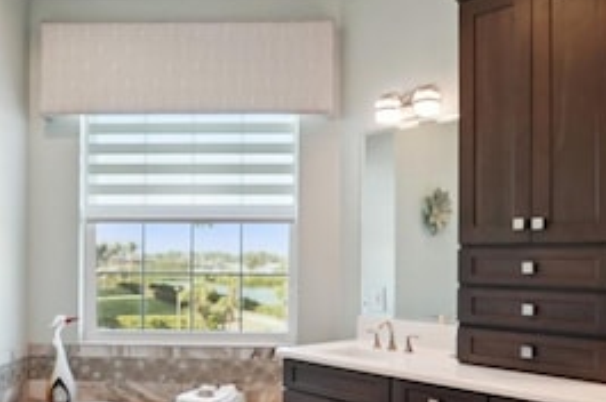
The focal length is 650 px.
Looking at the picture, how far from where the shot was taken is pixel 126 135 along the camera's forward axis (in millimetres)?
3783

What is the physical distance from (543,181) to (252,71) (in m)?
1.74

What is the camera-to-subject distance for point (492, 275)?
8.67 feet

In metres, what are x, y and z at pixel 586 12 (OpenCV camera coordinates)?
(1.01, -0.66, 2.42)

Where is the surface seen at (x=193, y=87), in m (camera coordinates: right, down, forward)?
(-0.60, -0.60, 3.62)

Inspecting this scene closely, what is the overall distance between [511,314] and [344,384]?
763mm

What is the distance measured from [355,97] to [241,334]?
1.47m

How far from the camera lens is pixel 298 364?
2997mm

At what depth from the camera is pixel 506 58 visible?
8.69 feet

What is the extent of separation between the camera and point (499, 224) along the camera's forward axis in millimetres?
2624

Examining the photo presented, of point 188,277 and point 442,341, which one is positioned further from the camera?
point 188,277

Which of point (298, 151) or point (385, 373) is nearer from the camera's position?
point (385, 373)

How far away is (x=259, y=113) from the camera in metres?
3.64

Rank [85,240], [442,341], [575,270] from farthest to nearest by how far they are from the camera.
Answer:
[85,240] > [442,341] > [575,270]

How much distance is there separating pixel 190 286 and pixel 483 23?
2.08 meters

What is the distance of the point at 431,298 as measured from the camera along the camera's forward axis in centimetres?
321

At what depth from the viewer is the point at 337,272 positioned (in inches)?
143

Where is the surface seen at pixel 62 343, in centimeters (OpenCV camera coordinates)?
(-132, 79, 351)

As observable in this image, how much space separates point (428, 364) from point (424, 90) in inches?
51.7

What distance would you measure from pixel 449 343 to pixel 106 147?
219 centimetres

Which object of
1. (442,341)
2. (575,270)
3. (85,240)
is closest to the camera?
(575,270)

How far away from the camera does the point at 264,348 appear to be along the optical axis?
3.62 metres

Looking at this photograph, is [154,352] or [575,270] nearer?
[575,270]
